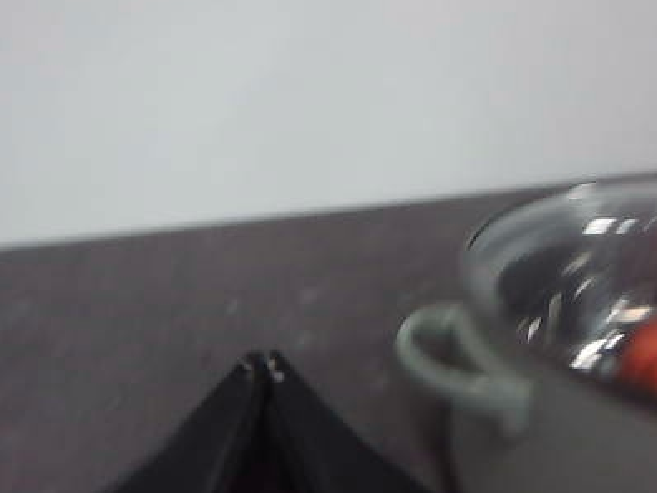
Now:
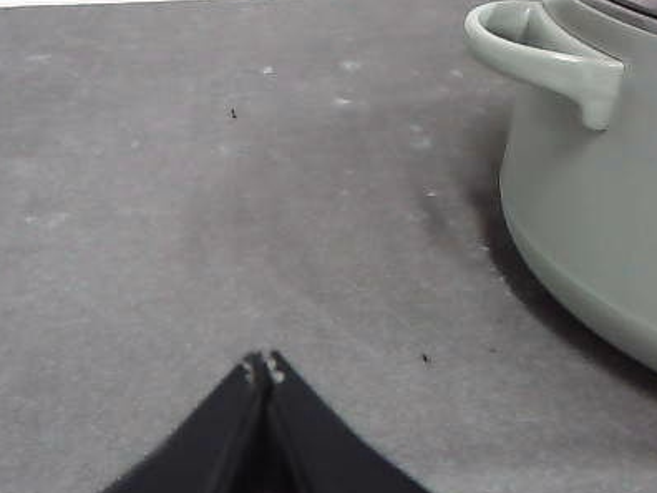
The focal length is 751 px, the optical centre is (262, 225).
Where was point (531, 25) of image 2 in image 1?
[453, 329]
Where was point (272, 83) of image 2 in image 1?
[237, 323]
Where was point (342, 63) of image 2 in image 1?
[301, 297]
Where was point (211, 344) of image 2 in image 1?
out of view
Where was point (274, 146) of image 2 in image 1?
hidden
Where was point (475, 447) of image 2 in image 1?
out of view
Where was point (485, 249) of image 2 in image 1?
out of view
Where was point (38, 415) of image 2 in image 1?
out of view
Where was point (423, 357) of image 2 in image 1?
out of view
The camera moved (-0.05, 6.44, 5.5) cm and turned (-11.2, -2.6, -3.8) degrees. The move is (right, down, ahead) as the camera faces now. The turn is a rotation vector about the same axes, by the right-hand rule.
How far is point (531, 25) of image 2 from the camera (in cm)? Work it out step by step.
In image 1: (453, 329)
Lens distortion: small
Without the rotation = (453, 329) rotated by (11.2, 2.6, 3.8) degrees = (485, 196)
Parallax in y = 196 − 25 = 171 px
Pixels from centre = 196 − 225 = -29 px
Depth = (focal length × move down − pixels from centre × move ahead) ÷ parallax = (751 × 6.44 − (-29) × 5.5) ÷ 171 = (4836.44 − (-159.5)) ÷ 171 = 4995.94 ÷ 171 = 29.2 cm
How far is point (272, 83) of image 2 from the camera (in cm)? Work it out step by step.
In image 1: (237, 323)
Lens distortion: small
Without the rotation = (237, 323) rotated by (11.2, 2.6, 3.8) degrees = (270, 175)
Parallax in y = 175 − 83 = 92 px
Pixels from centre = 175 − 225 = -50 px
Depth = (focal length × move down − pixels from centre × move ahead) ÷ parallax = (751 × 6.44 − (-50) × 5.5) ÷ 92 = (4836.44 − (-275)) ÷ 92 = 5111.44 ÷ 92 = 55.6 cm
